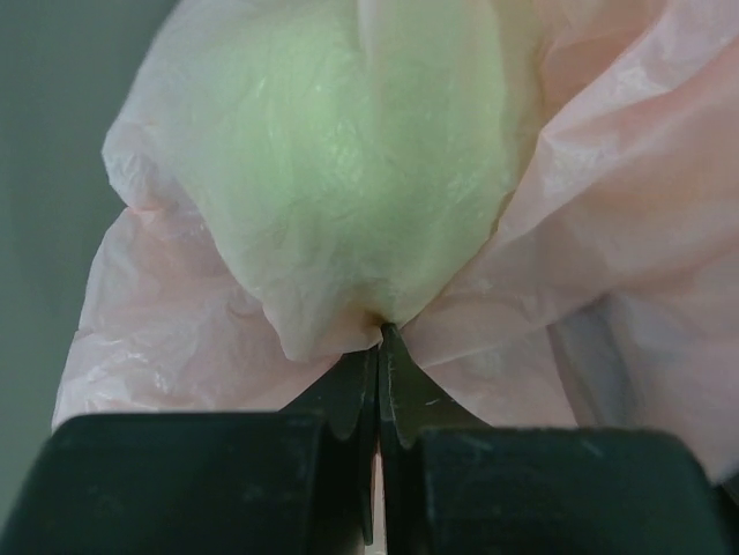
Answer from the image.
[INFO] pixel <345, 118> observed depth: 85 mm
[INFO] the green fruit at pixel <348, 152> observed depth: 86 mm
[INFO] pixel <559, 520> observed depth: 30 mm
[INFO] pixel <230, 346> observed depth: 130 mm
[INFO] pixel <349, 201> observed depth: 89 mm
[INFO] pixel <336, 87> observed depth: 84 mm
